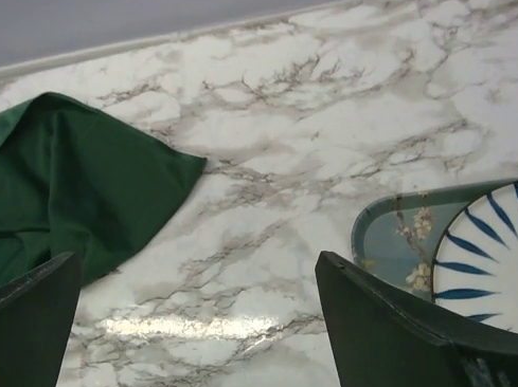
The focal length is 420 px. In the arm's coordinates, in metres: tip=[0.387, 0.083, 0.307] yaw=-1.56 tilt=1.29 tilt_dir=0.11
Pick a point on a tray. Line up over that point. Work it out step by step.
Tray: pixel (397, 229)
Going straight down, the gripper lands at: (306, 339)
Error right in the image ~ 0.098 m
Error up in the image ~ 0.096 m
Image right, in the arm's axes = (cos(yaw), sin(yaw)) = (cos(-1.56), sin(-1.56)) = (0.011, -1.000)
Image up, in the arm's axes = (-sin(yaw), cos(yaw)) = (1.000, 0.011)
Move = error right * image right + error up * image up = 0.098 * (0.011, -1.000) + 0.096 * (1.000, 0.011) = (0.097, -0.097) m
Target = tip + move = (0.387, 0.083) + (0.097, -0.097) = (0.484, -0.014) m
Length of the move = sqrt(0.097**2 + (-0.097)**2) = 0.137 m
Lined up already (within 0.02 m)? 0.137 >= 0.02, so no
